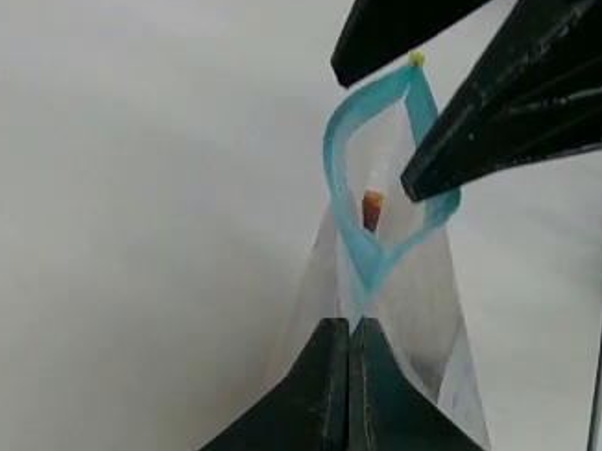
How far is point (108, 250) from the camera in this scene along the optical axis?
0.424 meters

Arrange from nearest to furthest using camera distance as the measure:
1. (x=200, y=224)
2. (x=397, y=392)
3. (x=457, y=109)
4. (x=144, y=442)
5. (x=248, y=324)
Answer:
(x=397, y=392) < (x=457, y=109) < (x=144, y=442) < (x=248, y=324) < (x=200, y=224)

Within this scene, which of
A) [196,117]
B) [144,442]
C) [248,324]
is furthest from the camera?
[196,117]

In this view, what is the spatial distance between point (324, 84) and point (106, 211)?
19.5 centimetres

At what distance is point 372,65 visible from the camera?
0.832ft

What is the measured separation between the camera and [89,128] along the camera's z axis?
0.470 metres

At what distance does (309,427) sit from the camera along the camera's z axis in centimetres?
8.8

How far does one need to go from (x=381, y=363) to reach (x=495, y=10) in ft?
1.967

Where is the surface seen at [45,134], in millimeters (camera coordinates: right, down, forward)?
(-159, -57, 460)

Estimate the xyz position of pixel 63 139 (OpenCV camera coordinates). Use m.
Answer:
(-0.148, -0.053, 0.461)

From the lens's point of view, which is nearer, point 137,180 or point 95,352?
point 95,352

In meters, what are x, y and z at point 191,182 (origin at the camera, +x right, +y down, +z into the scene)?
(-0.069, -0.027, 0.465)

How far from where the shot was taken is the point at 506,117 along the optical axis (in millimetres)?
198

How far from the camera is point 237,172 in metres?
0.477

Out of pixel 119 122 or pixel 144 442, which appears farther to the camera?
pixel 119 122

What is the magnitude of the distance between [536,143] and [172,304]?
259 mm

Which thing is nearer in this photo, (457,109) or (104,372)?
(457,109)

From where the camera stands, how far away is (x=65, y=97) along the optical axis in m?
0.480

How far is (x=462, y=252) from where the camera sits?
48.2 centimetres

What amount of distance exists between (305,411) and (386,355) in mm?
28

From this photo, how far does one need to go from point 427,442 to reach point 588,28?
0.434 feet

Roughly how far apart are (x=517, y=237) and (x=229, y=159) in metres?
0.207

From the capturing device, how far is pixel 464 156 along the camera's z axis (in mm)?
206
